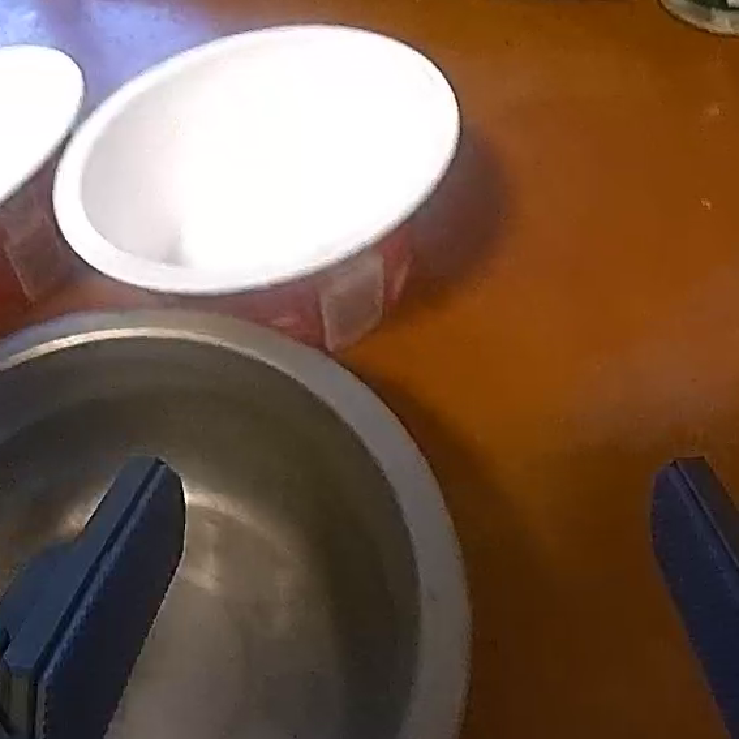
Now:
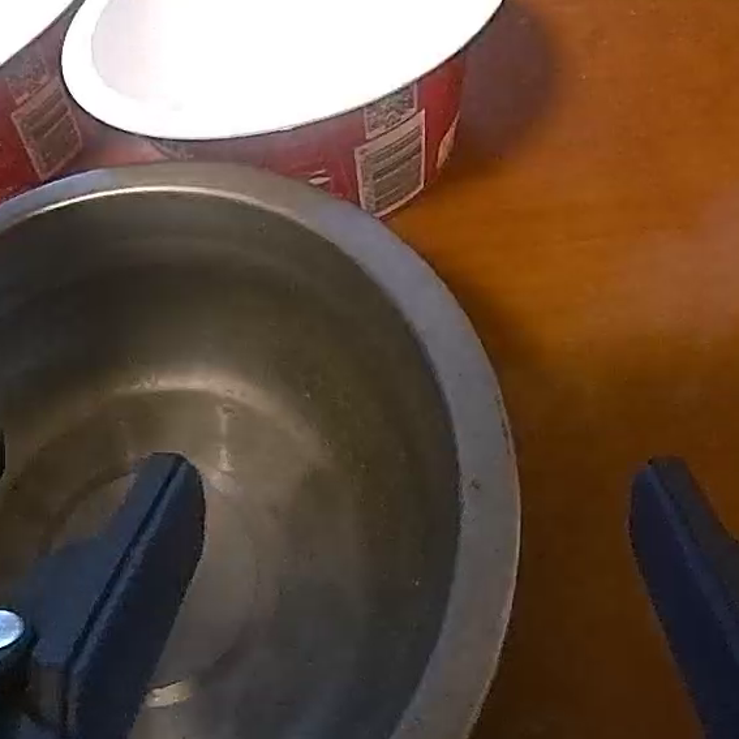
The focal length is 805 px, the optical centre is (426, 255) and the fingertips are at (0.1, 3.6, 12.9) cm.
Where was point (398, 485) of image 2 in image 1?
[364, 588]
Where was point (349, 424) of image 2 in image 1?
[320, 534]
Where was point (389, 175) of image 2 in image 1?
[351, 313]
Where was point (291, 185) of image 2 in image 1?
[261, 331]
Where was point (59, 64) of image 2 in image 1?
[49, 203]
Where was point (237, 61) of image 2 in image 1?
[209, 199]
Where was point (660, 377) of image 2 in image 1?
[599, 488]
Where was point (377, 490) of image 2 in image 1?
[346, 591]
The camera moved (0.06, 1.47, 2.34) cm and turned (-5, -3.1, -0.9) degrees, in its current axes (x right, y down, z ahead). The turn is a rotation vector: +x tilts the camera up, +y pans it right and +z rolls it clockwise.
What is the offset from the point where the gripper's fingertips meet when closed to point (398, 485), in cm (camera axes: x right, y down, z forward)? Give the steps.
Match in image 1: (364, 588)
Lens distortion: too large to triangulate
Depth by eye ~ 13.5 cm
Right of the camera = (x - centre x) * depth / focal length = (398 - 426) * 13.5 / 805 = -0.5 cm
Down from the camera = (y - centre y) * depth / focal length = (485 - 255) * 13.5 / 805 = 3.9 cm
From the fingertips = (right, down, depth) - fingertips = (-0.5, 3.9, 13.5) - (0.1, 3.6, 12.9) = (-0.6, 0.3, 0.6) cm
Would the fingertips close on that exact spot? yes
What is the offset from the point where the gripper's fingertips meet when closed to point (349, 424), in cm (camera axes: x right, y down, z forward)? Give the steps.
Match in image 1: (320, 534)
Lens distortion: too large to triangulate
Depth by eye ~ 14.7 cm
Right of the camera = (x - centre x) * depth / focal length = (349 - 426) * 14.7 / 805 = -1.4 cm
Down from the camera = (y - centre y) * depth / focal length = (424 - 255) * 14.7 / 805 = 3.1 cm
From the fingertips = (right, down, depth) - fingertips = (-1.4, 3.1, 14.7) - (0.1, 3.6, 12.9) = (-1.5, -0.5, 1.8) cm
Would the fingertips close on that exact spot? no
